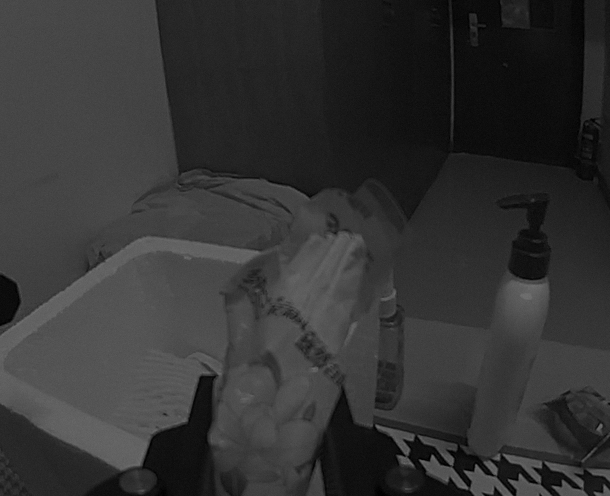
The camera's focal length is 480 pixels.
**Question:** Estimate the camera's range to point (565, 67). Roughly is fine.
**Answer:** Roughly 3.0 metres

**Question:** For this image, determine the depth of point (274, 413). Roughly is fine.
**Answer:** Roughly 0.1 metres

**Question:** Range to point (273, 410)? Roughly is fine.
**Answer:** Roughly 0.1 metres

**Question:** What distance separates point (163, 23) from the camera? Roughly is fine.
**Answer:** Roughly 1.4 metres

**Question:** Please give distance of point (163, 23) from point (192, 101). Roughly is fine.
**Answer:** Roughly 0.3 metres

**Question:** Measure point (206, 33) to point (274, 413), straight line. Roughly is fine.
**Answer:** Roughly 1.5 metres

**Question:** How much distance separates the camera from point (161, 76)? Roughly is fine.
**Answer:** Roughly 1.5 metres

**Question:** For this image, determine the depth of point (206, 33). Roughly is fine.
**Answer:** Roughly 1.4 metres

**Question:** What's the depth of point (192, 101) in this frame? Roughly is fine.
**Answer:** Roughly 1.5 metres

